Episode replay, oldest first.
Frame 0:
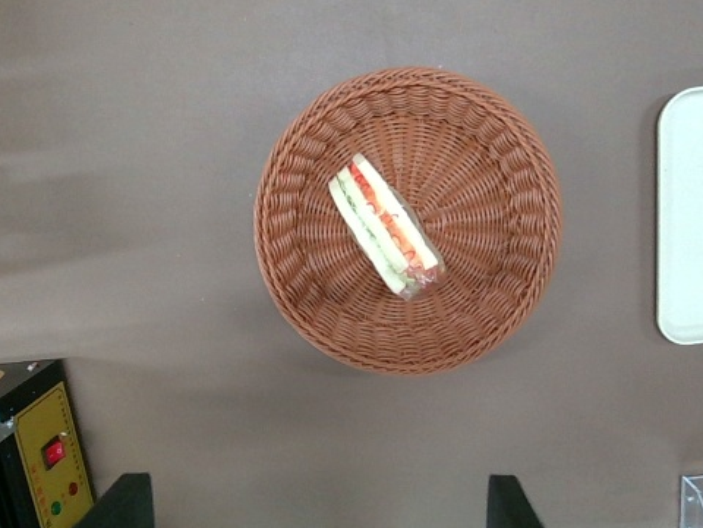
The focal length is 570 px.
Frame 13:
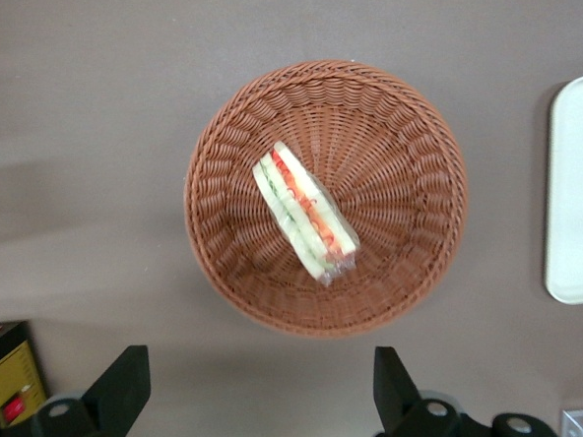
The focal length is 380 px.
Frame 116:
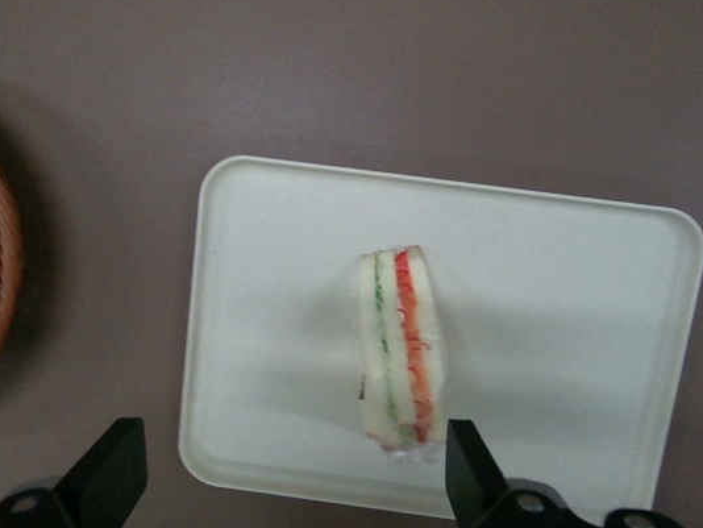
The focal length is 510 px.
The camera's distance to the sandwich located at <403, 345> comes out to 339 mm.
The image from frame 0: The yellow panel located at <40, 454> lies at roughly 575 mm from the camera.
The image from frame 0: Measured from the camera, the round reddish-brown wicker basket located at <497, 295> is 579 mm away.
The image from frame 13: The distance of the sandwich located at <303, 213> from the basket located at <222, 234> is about 122 mm.
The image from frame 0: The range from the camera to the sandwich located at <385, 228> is 502 mm.
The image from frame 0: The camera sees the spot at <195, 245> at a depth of 609 mm.
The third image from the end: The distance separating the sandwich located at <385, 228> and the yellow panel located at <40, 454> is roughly 422 mm.
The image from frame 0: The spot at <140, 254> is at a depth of 614 mm.
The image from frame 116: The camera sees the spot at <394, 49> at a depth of 375 mm.
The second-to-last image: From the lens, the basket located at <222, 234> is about 434 mm away.
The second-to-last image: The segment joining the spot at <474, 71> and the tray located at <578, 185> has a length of 183 mm.
